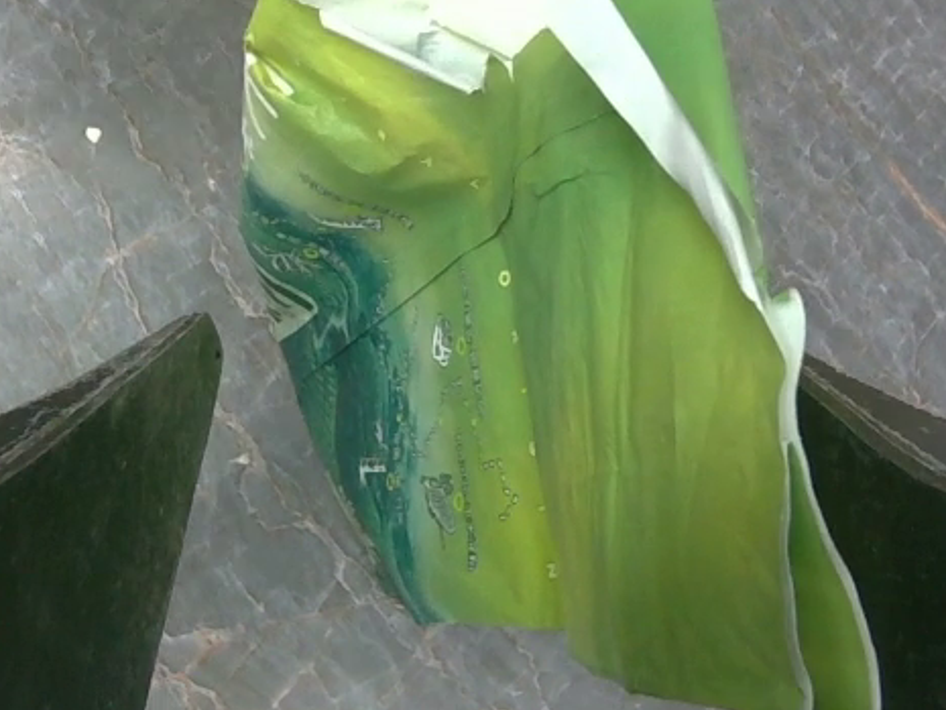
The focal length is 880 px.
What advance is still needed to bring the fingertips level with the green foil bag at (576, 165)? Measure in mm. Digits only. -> 22
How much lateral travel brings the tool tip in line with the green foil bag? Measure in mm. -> right by 20
